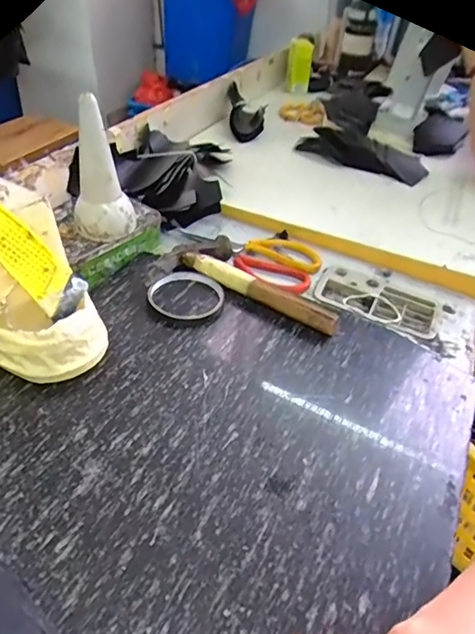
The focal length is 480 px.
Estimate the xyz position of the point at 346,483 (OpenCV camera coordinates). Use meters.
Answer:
(0.085, 0.130, 0.375)

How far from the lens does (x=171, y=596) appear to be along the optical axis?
30.1 cm

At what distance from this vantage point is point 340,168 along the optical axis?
2.777 ft

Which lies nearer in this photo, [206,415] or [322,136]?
[206,415]

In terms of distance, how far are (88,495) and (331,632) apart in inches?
7.25

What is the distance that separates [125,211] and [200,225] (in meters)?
0.189

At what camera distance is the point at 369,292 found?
2.015 feet

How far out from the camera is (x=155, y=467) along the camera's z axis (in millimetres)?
367

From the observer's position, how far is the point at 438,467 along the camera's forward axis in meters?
0.396

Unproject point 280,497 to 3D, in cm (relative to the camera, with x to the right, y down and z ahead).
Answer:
(3.2, 13.5, 35.9)

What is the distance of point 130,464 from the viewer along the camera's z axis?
36.7 centimetres

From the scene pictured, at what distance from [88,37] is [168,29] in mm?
393

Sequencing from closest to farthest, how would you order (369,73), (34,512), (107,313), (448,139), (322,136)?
1. (34,512)
2. (107,313)
3. (322,136)
4. (448,139)
5. (369,73)

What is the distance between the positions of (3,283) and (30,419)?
4.76 inches

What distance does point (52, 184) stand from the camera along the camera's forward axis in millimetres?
623

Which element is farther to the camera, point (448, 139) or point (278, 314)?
point (448, 139)

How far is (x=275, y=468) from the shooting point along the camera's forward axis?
14.86 inches

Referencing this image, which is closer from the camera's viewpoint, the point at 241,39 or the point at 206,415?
the point at 206,415

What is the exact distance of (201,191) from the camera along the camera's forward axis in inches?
25.59

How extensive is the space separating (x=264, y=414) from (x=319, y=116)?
2.960ft

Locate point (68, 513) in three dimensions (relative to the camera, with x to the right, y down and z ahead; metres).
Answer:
(-0.117, 0.136, 0.333)

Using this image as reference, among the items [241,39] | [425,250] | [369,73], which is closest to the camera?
[425,250]

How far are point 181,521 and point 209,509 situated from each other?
21 millimetres
